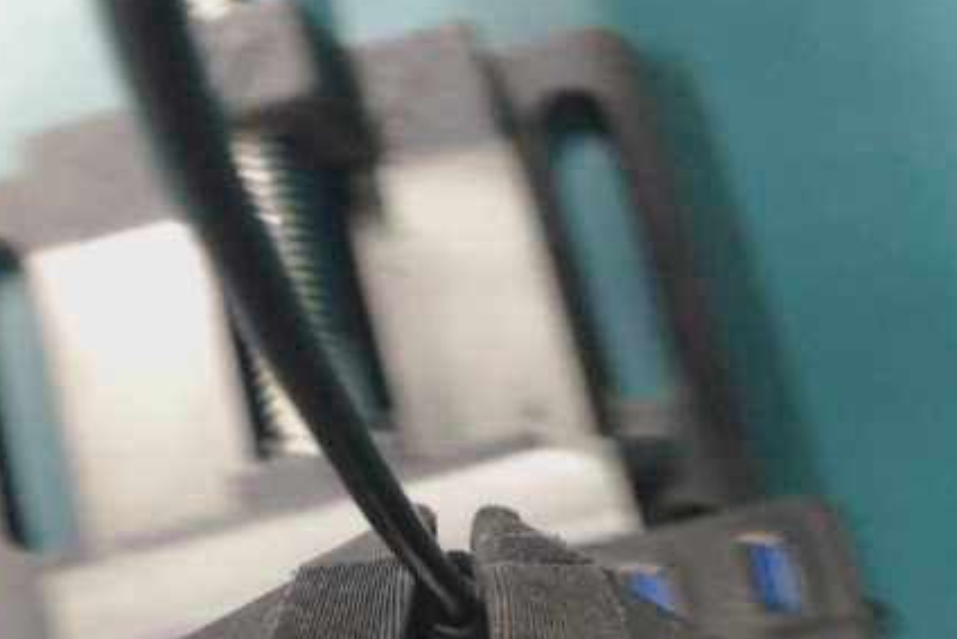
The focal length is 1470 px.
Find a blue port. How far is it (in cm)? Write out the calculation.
Position in the image: (775, 567)
Opposite edges: (761, 533), (788, 612)
Size in pixels = √((788 - 761)² + (612 - 533)²) = 83 px
Real size ≈ 1.4 cm
Depth = focal length · real size / size in pixels = 1470 · 1.4 / 83 = 24.8 cm
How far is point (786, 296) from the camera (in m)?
0.310
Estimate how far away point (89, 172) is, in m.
0.299
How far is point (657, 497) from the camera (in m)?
0.294
